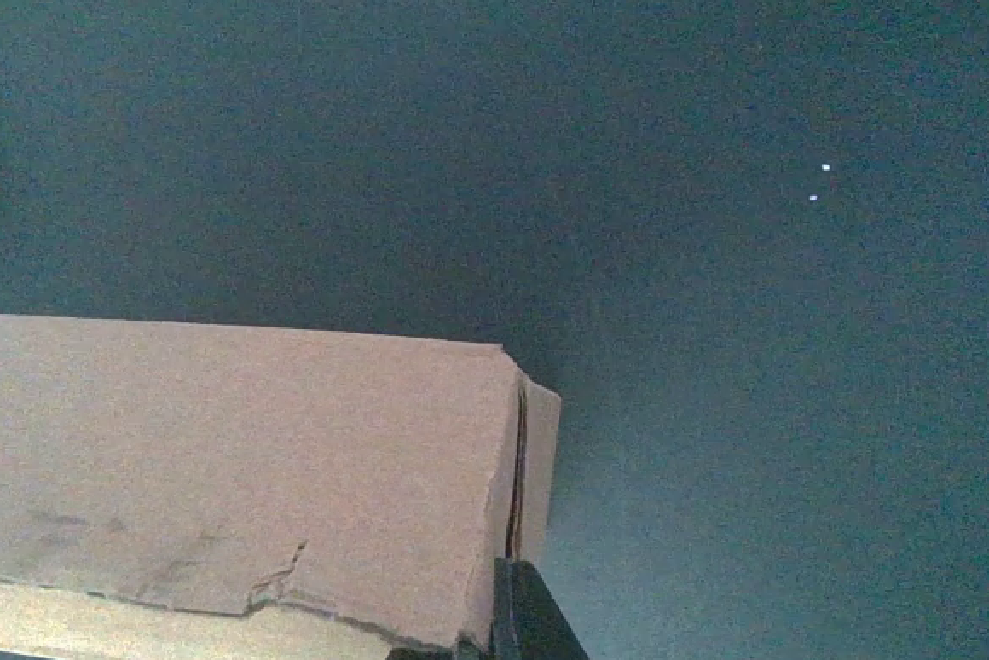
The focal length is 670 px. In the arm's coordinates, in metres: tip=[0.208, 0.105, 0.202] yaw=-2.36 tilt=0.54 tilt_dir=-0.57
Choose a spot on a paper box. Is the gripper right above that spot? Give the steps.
Paper box: at (212, 505)
Where the gripper would land: (542, 475)
Gap right in the picture ≈ -0.043 m
Gap up in the picture ≈ 0.012 m (as if seen from straight overhead; perspective puts the point's pixel below the landing spot)
Picture right, in the arm's axes = (cos(yaw), sin(yaw)) = (cos(-2.36), sin(-2.36)) = (-0.710, -0.704)
Picture up, in the arm's axes = (-sin(yaw), cos(yaw)) = (0.704, -0.710)
Move = gap right × picture right + gap up × picture up = -0.043 × (-0.710, -0.704) + 0.012 × (0.704, -0.710) = (0.039, 0.022) m
New position = tip + move = (0.208, 0.105) + (0.039, 0.022) = (0.247, 0.127) m
Distance to move = √(0.039² + 0.022²) = 0.045 m
Lined up (within 0.02 m)? 0.045 ≥ 0.02, so no
